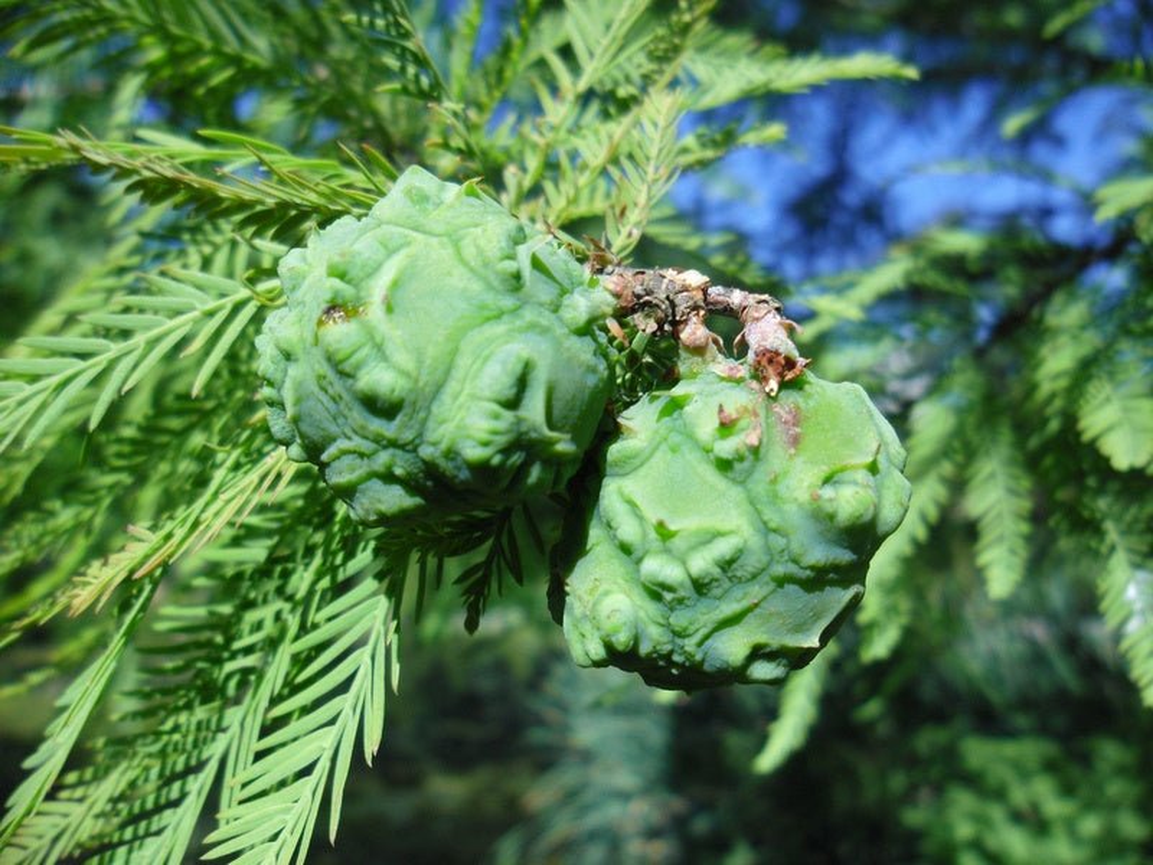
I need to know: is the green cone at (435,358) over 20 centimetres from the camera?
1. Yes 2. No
2. No
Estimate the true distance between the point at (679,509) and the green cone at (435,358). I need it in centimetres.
2.1 centimetres
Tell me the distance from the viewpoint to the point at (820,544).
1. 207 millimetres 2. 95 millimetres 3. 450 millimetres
2. 95 millimetres
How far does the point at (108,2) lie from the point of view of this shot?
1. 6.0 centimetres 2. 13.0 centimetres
2. 13.0 centimetres
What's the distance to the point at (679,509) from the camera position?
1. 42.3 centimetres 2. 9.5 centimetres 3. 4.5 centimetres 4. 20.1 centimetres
2. 9.5 centimetres
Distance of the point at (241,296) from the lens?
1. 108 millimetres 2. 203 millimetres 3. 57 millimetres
1. 108 millimetres
